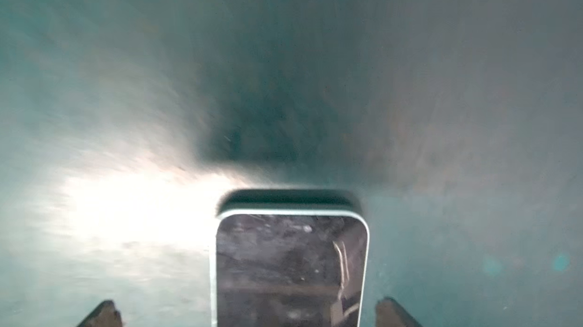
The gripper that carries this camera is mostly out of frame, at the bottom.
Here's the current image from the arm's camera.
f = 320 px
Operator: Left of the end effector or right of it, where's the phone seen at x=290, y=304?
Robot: Right
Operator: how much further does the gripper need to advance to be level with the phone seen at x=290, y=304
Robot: About 1.6in
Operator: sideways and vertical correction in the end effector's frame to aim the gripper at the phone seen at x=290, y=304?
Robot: 0.9in right, 1.9in down
